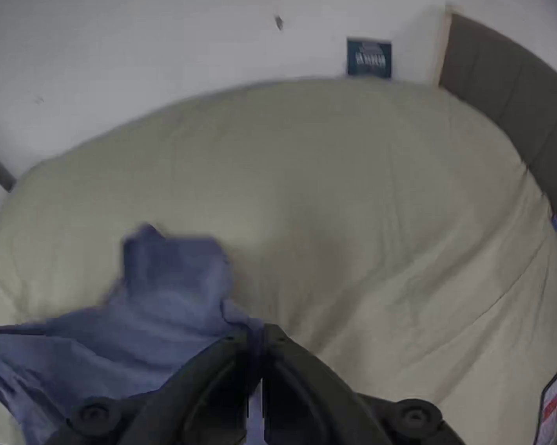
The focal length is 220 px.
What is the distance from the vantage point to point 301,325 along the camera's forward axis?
0.786 ft

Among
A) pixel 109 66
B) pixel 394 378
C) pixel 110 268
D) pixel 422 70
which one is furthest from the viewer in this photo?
pixel 422 70

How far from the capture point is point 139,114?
0.649 m

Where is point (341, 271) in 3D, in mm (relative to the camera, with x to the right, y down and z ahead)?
(80, 61, 271)

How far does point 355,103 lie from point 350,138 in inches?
7.02

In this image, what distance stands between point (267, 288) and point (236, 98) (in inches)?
21.36

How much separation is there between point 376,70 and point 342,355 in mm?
869

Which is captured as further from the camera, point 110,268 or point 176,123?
point 176,123

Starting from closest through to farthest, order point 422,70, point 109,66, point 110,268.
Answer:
point 110,268, point 109,66, point 422,70

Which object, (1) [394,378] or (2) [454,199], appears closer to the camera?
(1) [394,378]

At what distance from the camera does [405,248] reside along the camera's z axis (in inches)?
10.89

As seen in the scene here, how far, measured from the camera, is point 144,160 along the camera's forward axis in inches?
17.56

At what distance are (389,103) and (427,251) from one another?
0.433 metres

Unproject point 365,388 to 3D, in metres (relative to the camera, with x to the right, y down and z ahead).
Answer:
(0.103, 0.184, 0.193)

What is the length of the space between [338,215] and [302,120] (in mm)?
266

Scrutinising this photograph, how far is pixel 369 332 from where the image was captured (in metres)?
0.227

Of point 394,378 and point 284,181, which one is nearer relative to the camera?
point 394,378

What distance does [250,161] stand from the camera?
0.396 meters

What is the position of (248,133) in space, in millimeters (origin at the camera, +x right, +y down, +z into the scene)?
(-62, -192, 452)

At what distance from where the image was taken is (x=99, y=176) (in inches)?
17.55

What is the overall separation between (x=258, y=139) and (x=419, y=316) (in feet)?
1.350

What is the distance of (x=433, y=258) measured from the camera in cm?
26.3

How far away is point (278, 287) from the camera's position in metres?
0.266
